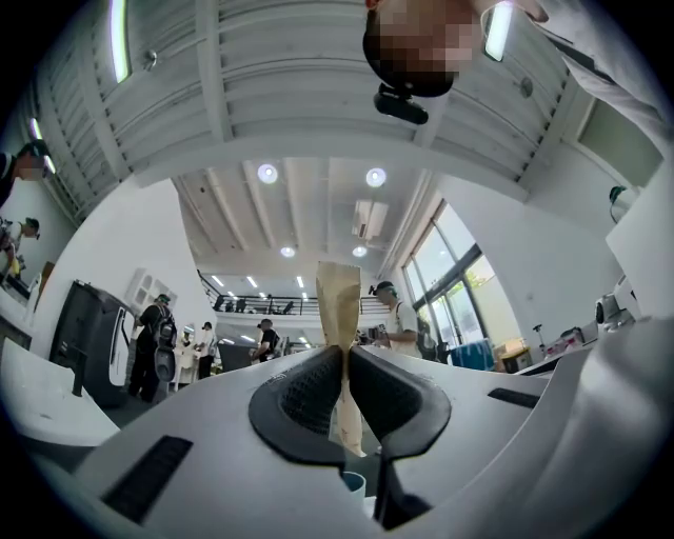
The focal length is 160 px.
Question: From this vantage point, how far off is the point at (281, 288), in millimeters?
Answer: 6719 millimeters from the camera.

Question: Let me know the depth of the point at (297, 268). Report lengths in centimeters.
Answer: The camera is 657.3 centimeters from the point at (297, 268).

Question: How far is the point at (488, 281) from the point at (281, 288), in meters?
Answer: ~6.965 meters

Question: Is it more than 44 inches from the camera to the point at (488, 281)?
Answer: yes

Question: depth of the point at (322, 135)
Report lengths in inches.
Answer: I'd estimate 41.5 inches.

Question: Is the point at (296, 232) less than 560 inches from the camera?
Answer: yes

